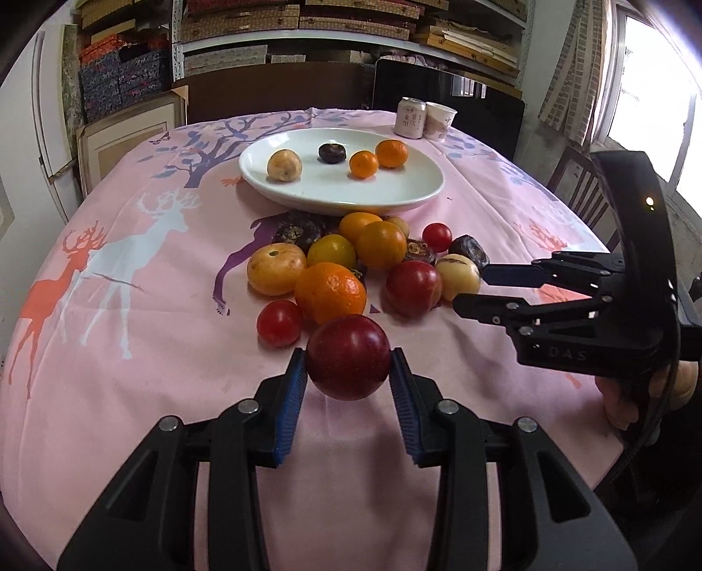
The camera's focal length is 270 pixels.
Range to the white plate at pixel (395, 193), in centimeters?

Estimated at 30.4 cm.

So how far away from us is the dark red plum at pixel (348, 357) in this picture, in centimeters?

About 10.2 cm from the camera.

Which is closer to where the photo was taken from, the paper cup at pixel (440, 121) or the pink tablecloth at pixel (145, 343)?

Pretty sure it's the pink tablecloth.

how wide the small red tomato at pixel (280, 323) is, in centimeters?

That'd be about 2.9 cm.

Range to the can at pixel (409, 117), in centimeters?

47.9 cm, roughly.

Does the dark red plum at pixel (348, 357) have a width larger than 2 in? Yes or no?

No.

